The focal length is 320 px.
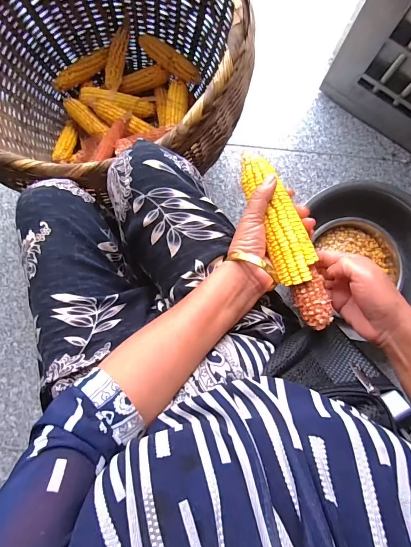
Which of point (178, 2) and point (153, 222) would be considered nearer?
point (153, 222)

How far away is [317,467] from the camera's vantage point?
188 millimetres

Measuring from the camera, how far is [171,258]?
372 mm

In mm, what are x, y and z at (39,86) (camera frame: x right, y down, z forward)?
(-370, -417, 720)

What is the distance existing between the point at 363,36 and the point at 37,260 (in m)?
0.720

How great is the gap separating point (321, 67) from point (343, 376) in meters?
0.822

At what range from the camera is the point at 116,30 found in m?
0.727

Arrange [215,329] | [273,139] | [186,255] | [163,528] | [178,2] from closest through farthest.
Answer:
[163,528] < [215,329] < [186,255] < [178,2] < [273,139]

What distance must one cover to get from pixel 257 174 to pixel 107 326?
0.817ft

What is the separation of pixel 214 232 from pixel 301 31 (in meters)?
0.776

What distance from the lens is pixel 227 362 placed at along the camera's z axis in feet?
1.026

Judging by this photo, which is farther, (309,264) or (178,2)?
(178,2)

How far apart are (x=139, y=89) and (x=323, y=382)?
2.518 feet

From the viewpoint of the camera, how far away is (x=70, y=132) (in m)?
0.751

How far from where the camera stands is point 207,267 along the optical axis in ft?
1.194

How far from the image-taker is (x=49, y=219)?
39.0 cm

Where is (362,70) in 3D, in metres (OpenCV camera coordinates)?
(0.340, -0.439, 0.700)

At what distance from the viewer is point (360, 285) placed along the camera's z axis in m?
0.324

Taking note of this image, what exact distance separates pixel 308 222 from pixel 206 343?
0.566ft

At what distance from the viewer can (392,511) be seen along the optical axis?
16.8cm

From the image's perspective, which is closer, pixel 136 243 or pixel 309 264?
pixel 309 264

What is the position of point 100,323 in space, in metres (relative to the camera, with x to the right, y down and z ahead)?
(-0.125, 0.060, 0.387)

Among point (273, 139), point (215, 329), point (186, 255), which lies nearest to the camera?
point (215, 329)
